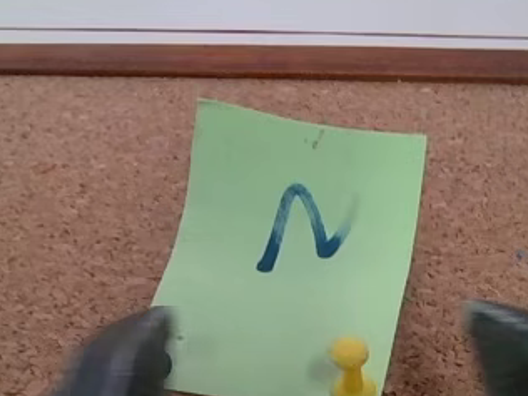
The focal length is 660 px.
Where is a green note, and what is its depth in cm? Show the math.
Pixel: (264, 306)
Edge pixels: (175, 242), (404, 280)
Apparent span = √((404 - 175)² + (280 - 242)²) = 232 px
Real span ≈ 5.3 cm
Distance from the camera = focal length × real span / apparent span = 660 × 5.3 / 232 = 15.1 cm
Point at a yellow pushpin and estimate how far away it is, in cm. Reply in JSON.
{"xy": [353, 390], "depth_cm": 11.9}
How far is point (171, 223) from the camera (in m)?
0.162
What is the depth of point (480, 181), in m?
0.164
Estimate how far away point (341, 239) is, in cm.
15.1
